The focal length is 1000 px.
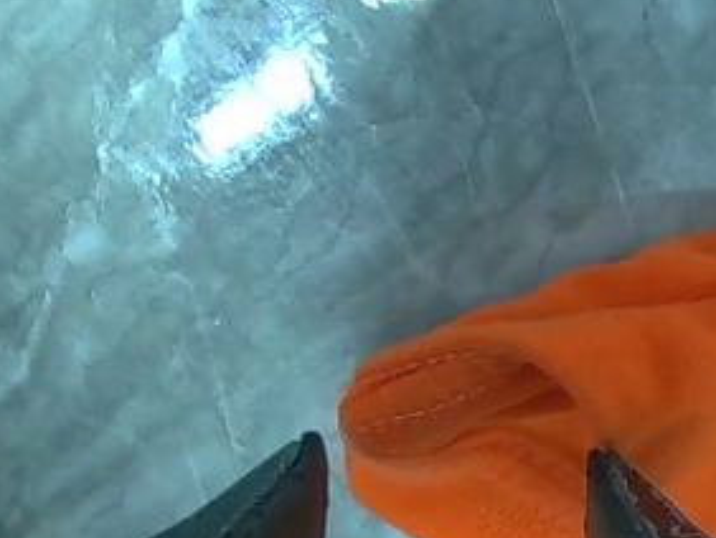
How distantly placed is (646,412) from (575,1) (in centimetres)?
6.6

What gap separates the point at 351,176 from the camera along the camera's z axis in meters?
0.166

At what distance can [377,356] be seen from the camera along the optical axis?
174mm

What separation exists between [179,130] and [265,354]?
4.1 cm

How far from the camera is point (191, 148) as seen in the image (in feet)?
0.552

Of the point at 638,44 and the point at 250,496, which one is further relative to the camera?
the point at 638,44

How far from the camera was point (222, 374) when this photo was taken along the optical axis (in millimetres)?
181

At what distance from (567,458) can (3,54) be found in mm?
112

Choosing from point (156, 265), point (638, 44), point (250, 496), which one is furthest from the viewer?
point (156, 265)

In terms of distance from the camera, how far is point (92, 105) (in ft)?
0.552

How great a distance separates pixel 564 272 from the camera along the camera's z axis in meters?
0.166

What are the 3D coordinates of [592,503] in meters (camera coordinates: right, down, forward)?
(0.034, 0.034, 0.141)

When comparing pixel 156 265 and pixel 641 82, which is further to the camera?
pixel 156 265

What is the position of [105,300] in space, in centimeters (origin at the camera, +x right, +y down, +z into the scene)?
(-4.3, 0.6, 18.0)

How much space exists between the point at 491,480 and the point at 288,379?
1.60 inches

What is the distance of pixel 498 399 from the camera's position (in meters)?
0.169

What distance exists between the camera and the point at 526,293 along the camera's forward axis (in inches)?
6.60

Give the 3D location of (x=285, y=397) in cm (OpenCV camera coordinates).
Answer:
(-1.3, 2.3, 18.1)

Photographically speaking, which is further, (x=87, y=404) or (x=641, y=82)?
(x=87, y=404)

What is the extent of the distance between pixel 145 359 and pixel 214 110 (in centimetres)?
4.7

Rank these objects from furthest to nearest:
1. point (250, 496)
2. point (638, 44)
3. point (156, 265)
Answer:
point (156, 265) → point (638, 44) → point (250, 496)

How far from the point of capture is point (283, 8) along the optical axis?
15.9 cm

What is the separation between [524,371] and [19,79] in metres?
0.094
